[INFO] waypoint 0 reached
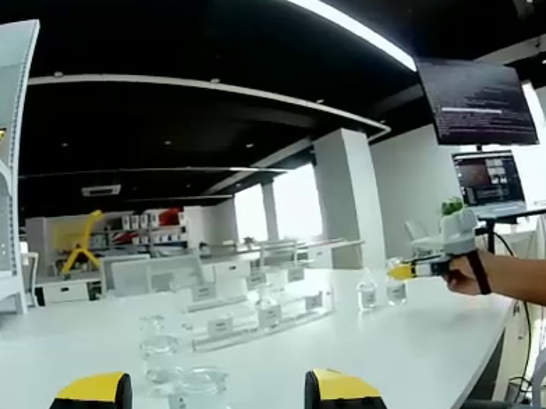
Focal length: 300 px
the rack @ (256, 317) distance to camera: 0.54 m
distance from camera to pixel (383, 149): 5.77 m
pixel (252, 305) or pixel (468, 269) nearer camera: Pixel (468, 269)
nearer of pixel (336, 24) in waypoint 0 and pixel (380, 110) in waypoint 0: Pixel (336, 24) in waypoint 0
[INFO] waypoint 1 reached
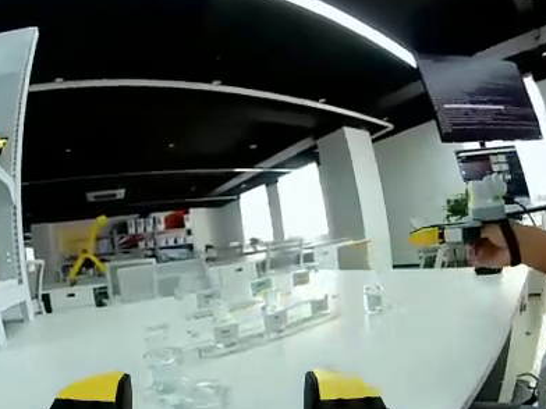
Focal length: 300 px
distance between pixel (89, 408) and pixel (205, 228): 5.90 m
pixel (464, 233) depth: 0.41 m
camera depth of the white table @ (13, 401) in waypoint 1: 0.22 m
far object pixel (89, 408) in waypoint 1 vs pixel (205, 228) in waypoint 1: Pixel (205, 228) in waypoint 1
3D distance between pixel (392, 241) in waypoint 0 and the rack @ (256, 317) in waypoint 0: 5.61 m
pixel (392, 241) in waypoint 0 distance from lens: 5.56 m
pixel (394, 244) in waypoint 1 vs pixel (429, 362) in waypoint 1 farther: Pixel (394, 244) in waypoint 1
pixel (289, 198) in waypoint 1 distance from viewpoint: 6.11 m
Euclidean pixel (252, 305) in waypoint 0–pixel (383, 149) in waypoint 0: 5.88 m
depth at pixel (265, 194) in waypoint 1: 6.25 m
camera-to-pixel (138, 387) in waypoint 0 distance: 0.31 m
